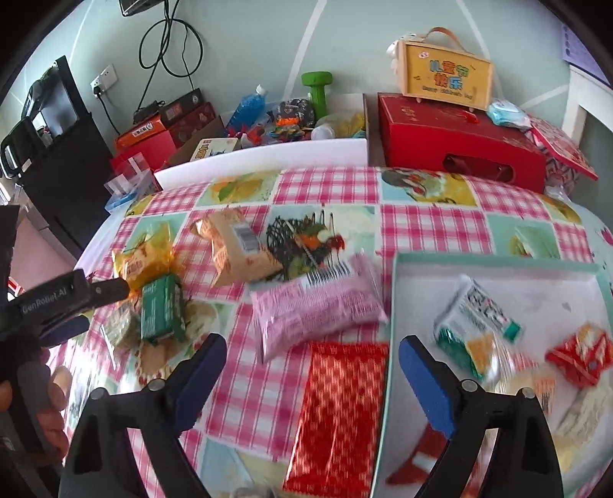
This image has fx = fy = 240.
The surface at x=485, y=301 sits 5.4in from the camera.
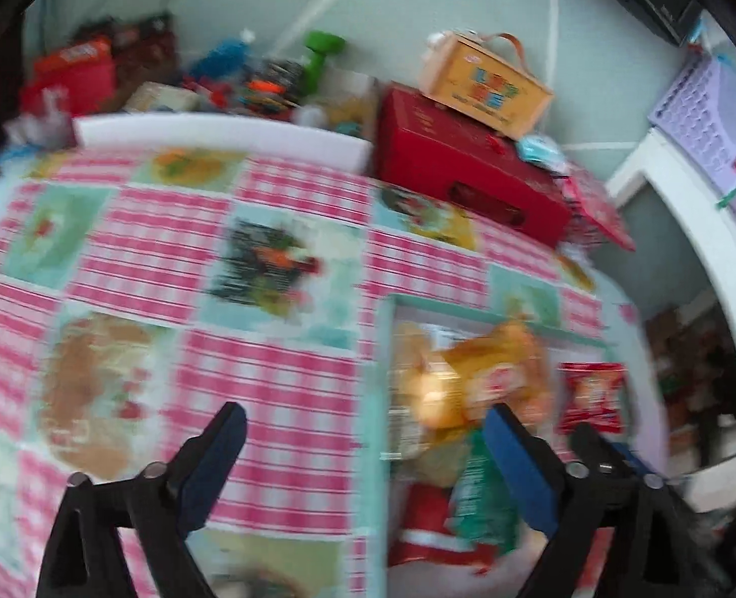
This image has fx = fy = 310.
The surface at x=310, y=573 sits 5.0in from the camera.
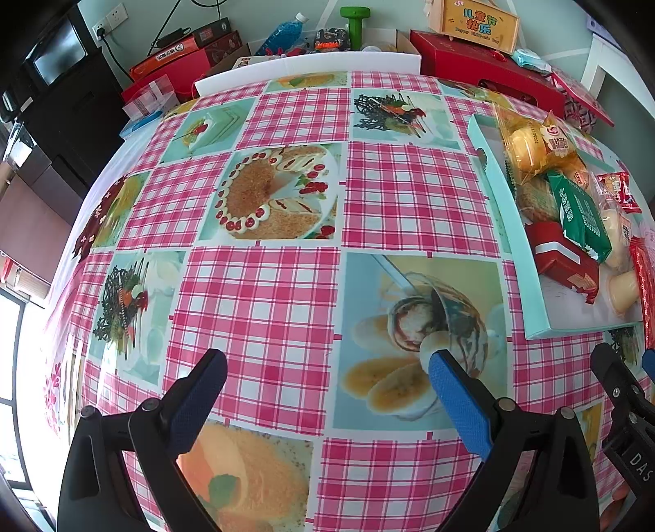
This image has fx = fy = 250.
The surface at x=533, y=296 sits 4.8in from the camera.
